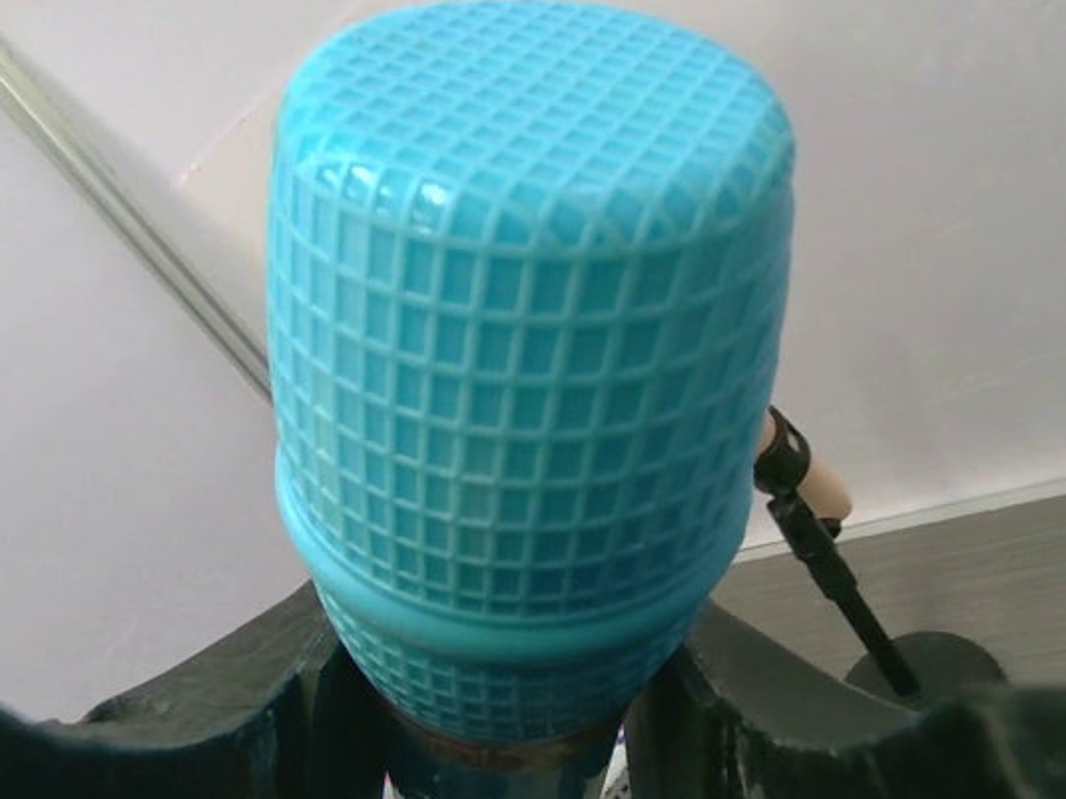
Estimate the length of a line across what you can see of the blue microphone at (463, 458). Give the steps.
Physical span ≈ 4.0 cm
Edge pixels: (277, 458), (754, 458)
Apparent span = 754 − 277 = 477 px
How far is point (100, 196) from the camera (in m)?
0.87
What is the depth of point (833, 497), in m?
0.56
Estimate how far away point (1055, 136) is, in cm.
52.8
